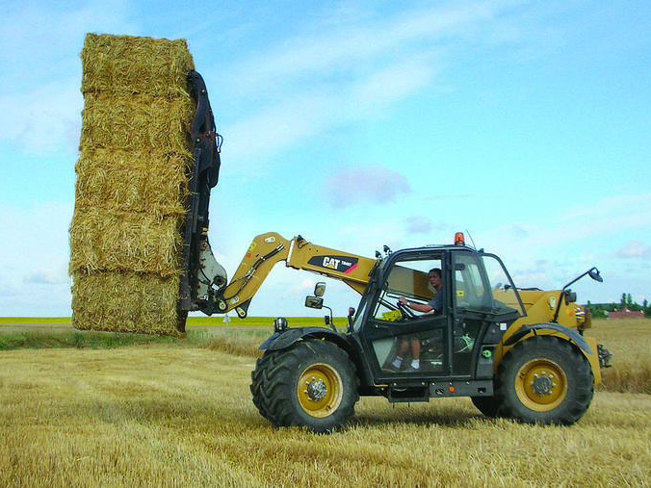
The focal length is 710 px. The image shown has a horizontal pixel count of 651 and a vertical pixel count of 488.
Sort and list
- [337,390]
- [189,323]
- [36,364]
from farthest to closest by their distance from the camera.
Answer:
[189,323] → [36,364] → [337,390]

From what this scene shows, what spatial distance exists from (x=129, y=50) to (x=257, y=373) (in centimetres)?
444

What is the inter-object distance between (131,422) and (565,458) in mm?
5108

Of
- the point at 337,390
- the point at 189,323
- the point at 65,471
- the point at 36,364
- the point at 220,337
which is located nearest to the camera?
the point at 65,471

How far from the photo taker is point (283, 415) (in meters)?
7.62

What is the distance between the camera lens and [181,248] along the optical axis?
344 inches

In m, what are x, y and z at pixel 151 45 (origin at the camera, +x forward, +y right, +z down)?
(9.06, -2.21, -2.52)

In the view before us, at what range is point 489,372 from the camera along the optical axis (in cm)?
846

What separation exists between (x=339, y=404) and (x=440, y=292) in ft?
5.94

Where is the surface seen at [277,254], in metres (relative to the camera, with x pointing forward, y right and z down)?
(9.06, -0.61, 0.14)

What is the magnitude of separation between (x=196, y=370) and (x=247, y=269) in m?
10.5

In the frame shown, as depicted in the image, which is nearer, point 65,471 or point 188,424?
point 65,471

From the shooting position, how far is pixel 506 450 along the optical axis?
6516mm

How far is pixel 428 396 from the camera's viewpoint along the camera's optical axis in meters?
8.20

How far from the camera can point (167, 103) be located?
8.98m

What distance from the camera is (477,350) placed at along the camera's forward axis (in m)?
8.41

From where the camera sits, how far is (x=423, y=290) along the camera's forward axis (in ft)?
28.7

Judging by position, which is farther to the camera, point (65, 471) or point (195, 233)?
point (195, 233)

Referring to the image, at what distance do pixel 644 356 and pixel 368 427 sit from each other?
9.83 metres

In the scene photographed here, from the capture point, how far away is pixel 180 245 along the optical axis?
28.6 ft

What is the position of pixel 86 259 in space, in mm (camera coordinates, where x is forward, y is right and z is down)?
(8684, -2915, 188)

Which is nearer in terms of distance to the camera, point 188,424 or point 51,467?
point 51,467

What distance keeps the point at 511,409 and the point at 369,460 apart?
2917 millimetres
